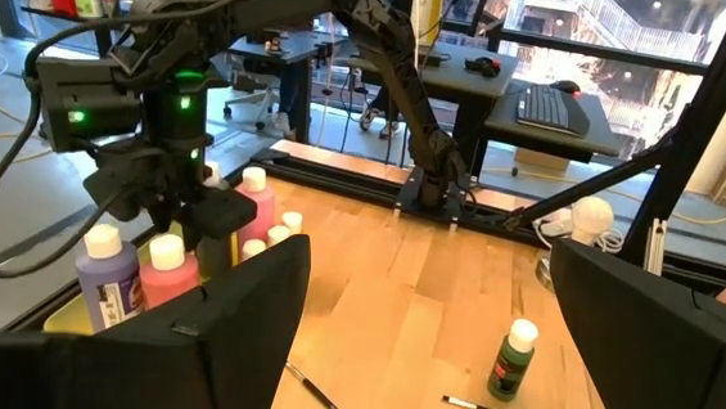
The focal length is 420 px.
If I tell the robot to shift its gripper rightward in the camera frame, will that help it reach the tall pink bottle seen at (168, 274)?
no

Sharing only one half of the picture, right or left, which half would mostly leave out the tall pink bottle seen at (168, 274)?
right

